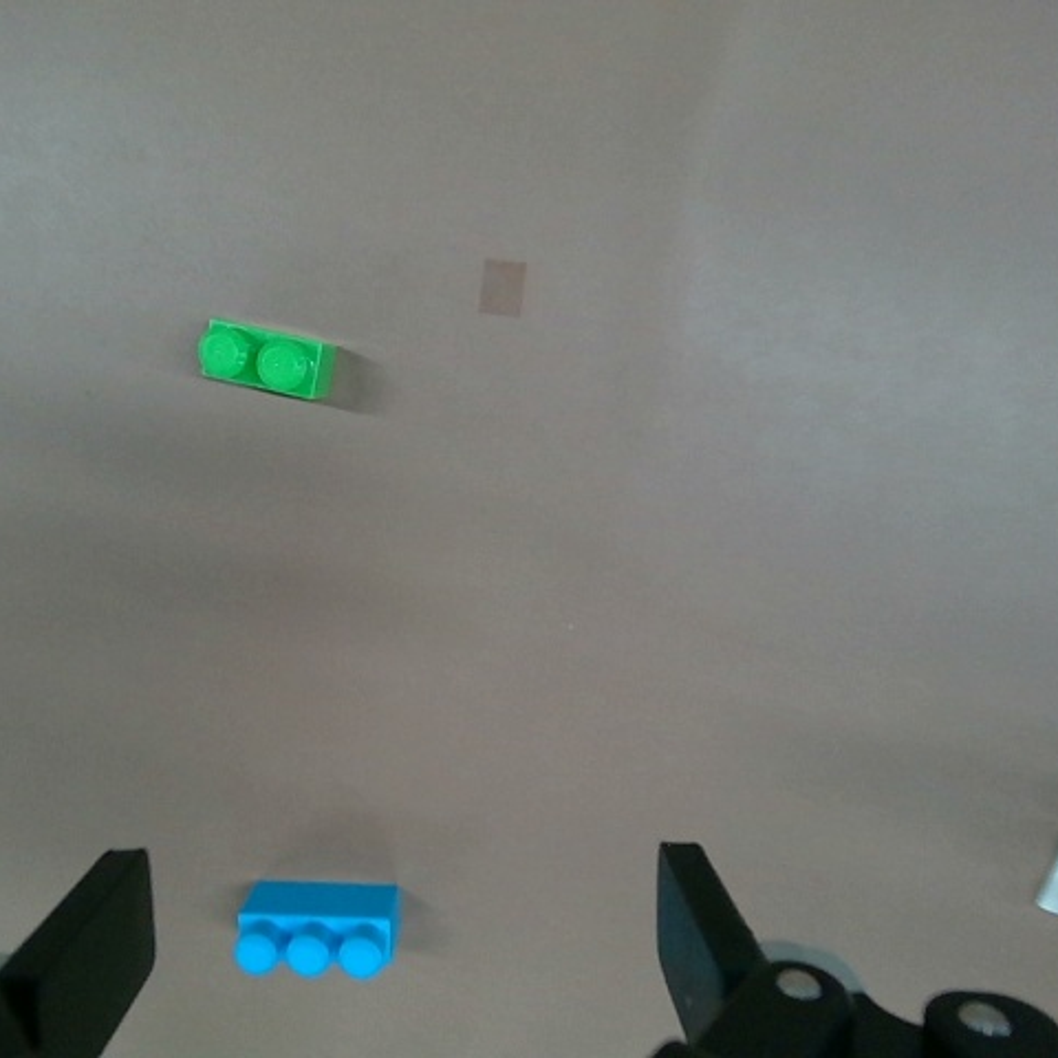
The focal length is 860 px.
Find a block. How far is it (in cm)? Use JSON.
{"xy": [307, 926], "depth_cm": 53.0}
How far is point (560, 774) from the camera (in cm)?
53.6
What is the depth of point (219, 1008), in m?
0.59
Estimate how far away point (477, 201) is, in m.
0.47
